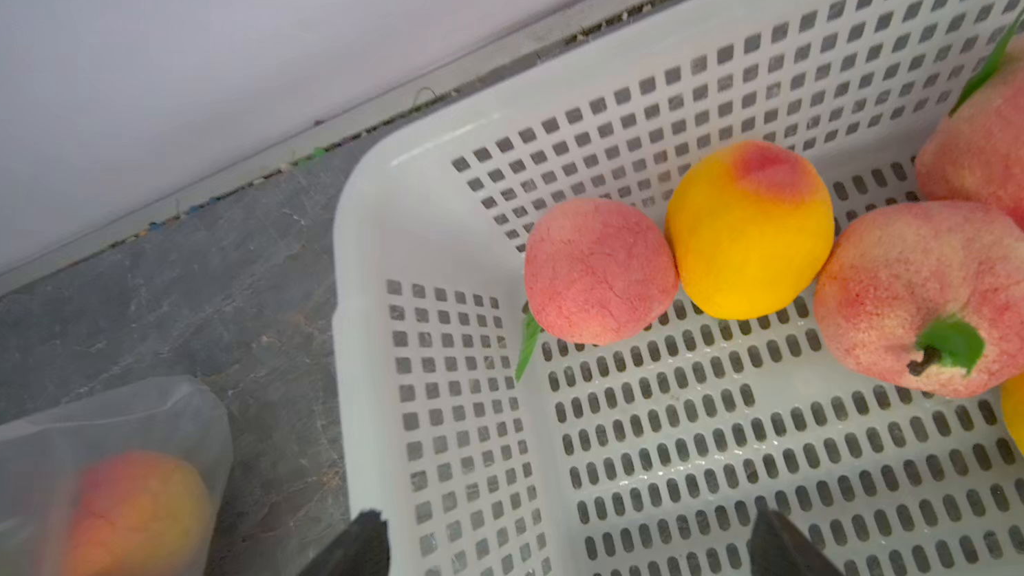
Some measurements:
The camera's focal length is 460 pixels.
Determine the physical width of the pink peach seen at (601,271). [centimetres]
6.9 centimetres
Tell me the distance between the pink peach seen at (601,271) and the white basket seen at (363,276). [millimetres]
95 millimetres
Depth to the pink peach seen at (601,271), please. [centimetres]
19.1 centimetres
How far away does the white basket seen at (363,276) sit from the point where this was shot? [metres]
0.184 metres
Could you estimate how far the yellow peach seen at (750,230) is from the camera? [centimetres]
18.1 centimetres
